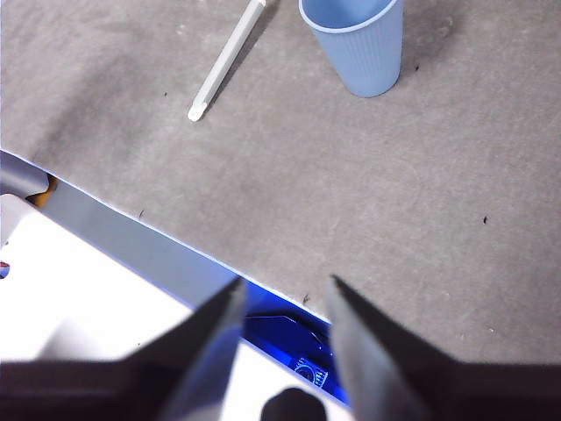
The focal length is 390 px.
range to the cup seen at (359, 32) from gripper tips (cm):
23.5
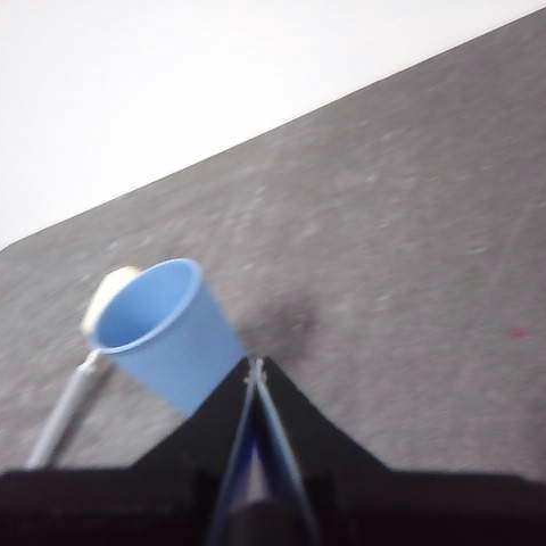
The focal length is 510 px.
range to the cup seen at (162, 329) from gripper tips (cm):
16.8
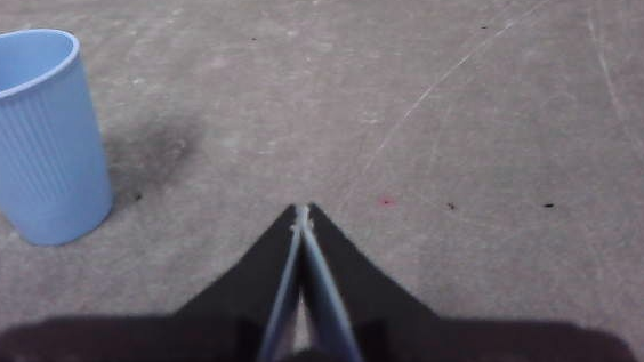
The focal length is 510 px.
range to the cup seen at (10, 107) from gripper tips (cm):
17.7
